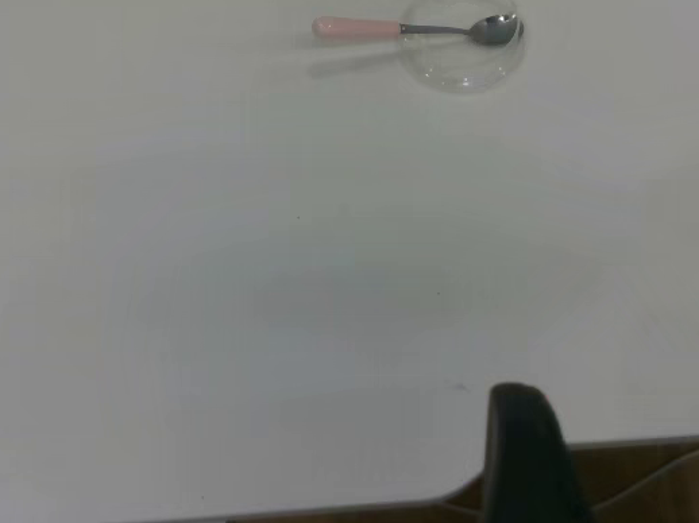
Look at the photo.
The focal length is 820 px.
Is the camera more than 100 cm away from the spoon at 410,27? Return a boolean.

false

